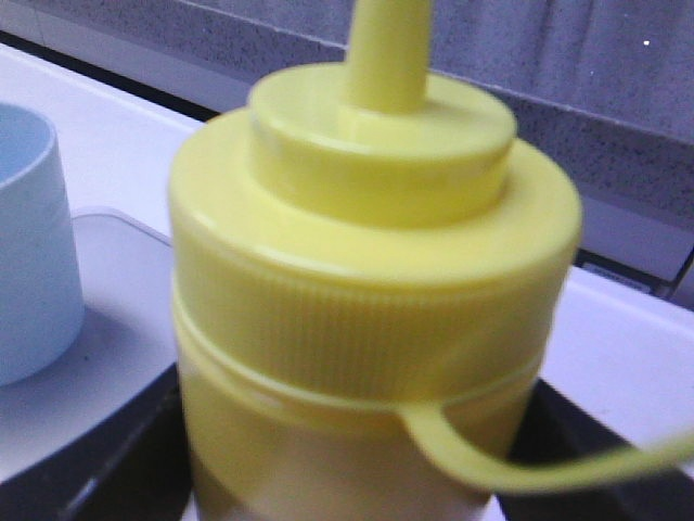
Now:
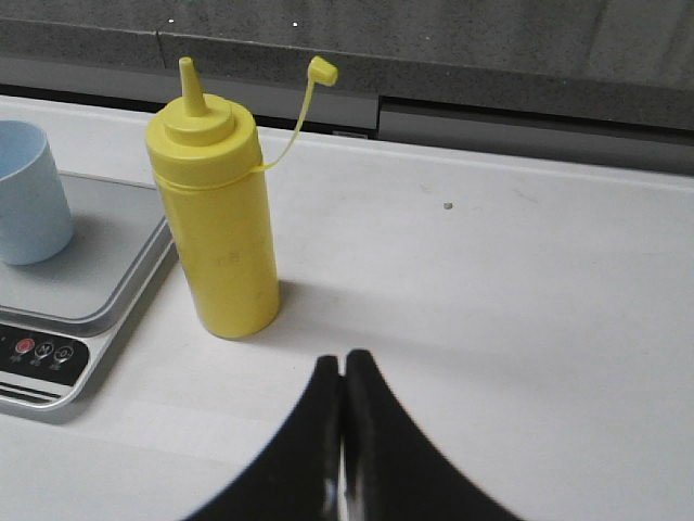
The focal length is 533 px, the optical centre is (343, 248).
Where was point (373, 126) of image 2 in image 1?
[669, 276]
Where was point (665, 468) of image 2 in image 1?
out of view
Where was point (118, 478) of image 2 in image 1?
out of view
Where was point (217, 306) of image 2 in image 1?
out of view
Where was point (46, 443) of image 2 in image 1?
out of view
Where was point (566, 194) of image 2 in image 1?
out of view
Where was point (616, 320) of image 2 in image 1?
out of view
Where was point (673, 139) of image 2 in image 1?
out of view
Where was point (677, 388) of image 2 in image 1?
out of view
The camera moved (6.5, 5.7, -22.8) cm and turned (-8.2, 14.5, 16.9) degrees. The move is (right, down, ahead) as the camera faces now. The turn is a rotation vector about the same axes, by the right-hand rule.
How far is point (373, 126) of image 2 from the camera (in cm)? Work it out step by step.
Match in image 1: (669, 276)
Lens distortion: small
Without the rotation = (669, 276) rotated by (8.2, -14.5, -16.9) degrees = (494, 133)
Parallax in x = 494 - 373 = 121 px
Pixels from centre = 494 - 343 = 151 px
Depth = (focal length * move right - pixels from centre * move ahead) / parallax = (533 * 6.5 - 151 * (-22.8)) / 121 = (3464.5 - (-3442.8)) / 121 = 6907.3 / 121 = 57.1 cm
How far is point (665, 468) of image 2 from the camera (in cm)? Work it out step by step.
Match in image 1: out of view, so can't triangulate
Estimated depth ≈ 33.0 cm
